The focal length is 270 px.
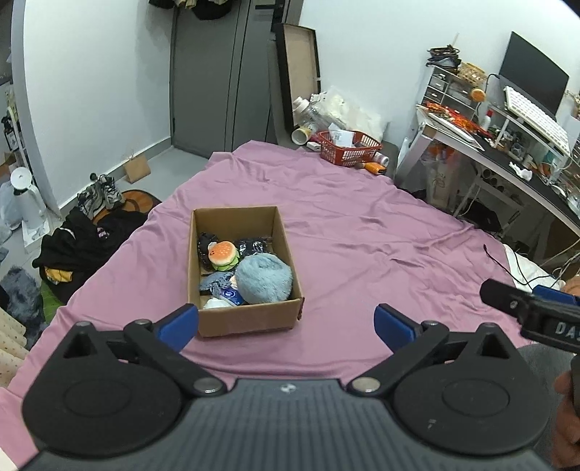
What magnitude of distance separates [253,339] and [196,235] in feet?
0.68

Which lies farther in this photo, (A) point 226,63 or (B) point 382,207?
(A) point 226,63

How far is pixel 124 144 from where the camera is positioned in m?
1.27

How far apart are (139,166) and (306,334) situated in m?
1.41

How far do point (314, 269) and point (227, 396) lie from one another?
17.93 inches

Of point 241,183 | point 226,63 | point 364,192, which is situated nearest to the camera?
point 241,183

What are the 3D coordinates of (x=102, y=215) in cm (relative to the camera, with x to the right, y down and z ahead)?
(-90.8, -12.9, 110.3)

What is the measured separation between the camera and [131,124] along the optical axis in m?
1.25

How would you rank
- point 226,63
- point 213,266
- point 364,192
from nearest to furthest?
point 213,266
point 364,192
point 226,63

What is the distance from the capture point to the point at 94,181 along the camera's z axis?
1.14 metres

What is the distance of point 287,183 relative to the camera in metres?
0.68

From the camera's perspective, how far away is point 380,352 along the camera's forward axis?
0.39 metres

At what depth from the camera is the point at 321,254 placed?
0.53m

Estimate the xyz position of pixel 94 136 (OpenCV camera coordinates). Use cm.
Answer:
(-99.3, -53.7, 105.3)

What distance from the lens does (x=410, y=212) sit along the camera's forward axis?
2.223ft

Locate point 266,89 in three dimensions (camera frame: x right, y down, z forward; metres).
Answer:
(-0.107, -0.769, 1.214)

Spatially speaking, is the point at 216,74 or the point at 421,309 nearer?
the point at 421,309

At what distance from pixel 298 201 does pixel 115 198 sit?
998 mm

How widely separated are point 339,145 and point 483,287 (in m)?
0.78

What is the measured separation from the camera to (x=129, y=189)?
1.28 metres

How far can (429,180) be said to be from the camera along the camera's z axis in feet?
3.32

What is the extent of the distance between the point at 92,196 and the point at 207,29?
1.06 m

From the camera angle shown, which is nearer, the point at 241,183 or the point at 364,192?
the point at 241,183
